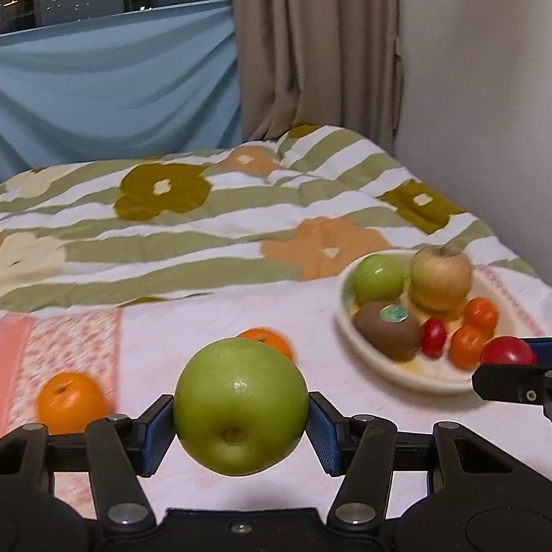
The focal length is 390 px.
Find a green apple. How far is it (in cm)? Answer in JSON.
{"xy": [240, 400], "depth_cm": 12.9}
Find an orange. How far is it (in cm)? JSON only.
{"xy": [71, 400], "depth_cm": 26.6}
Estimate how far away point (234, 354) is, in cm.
14.0
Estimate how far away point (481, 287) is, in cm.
37.6
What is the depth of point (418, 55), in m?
1.07
